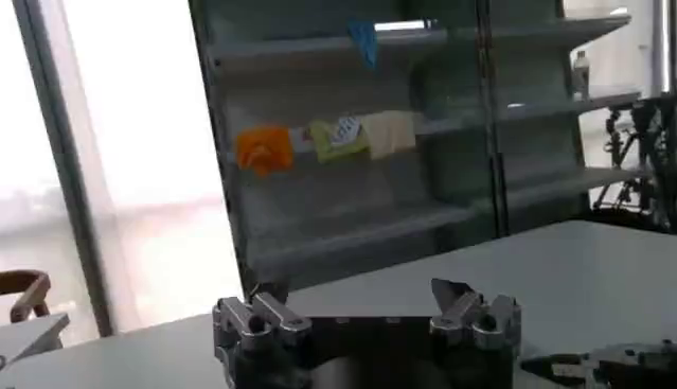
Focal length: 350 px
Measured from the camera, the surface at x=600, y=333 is 40.5 centimeters away.
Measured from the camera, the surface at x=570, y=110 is 157.2 centimeters away.
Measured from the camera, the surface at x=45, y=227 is 157.1 centimeters away.
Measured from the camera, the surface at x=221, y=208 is 168.5 centimeters away.
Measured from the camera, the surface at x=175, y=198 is 164.8 centimeters away.
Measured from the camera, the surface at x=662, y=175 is 177.9 centimeters away.
